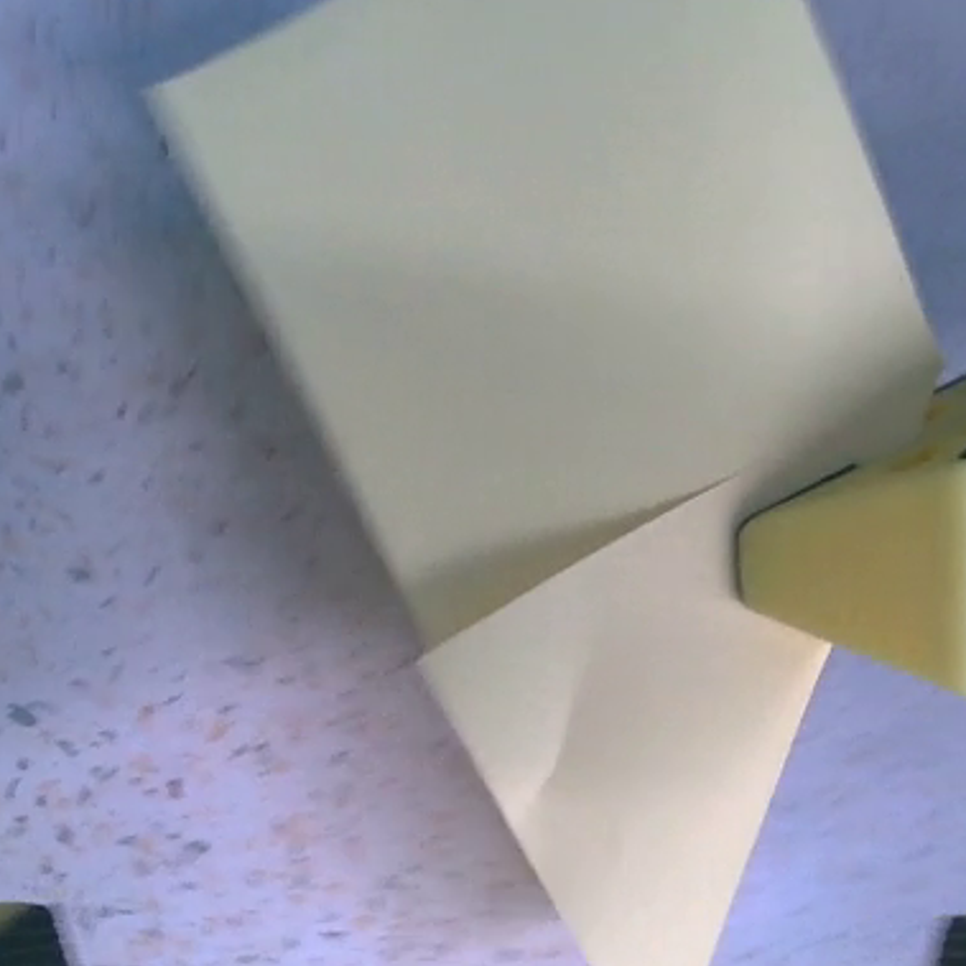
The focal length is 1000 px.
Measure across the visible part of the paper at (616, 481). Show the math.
True span ≈ 9.7 cm
Edge pixels: (398, 586), (927, 332)
Span in pixels = √((927 − 398)² + (586 − 332)²) = 587 px
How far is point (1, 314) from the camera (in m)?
0.17
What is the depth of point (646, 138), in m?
0.15
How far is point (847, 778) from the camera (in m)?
0.29
